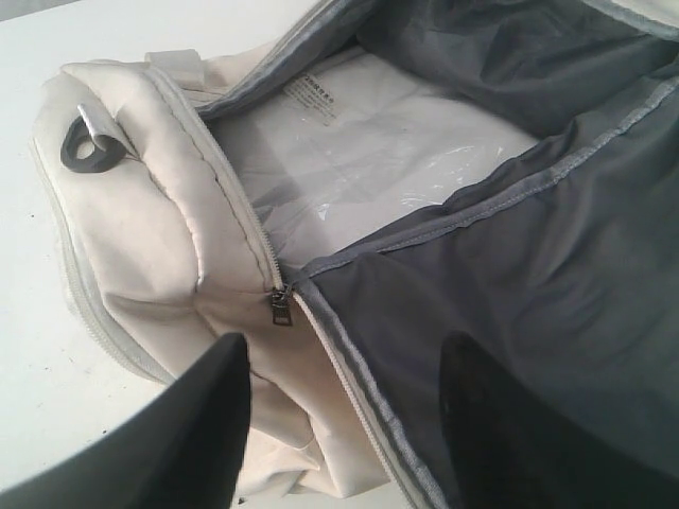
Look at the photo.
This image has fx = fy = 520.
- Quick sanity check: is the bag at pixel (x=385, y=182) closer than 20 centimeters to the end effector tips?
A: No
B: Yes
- A
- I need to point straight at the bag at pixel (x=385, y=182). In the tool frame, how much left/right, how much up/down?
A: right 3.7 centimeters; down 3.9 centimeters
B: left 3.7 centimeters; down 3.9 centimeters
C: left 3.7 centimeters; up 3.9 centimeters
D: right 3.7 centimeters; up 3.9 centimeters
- A
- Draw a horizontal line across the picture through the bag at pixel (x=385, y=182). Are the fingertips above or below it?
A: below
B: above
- A
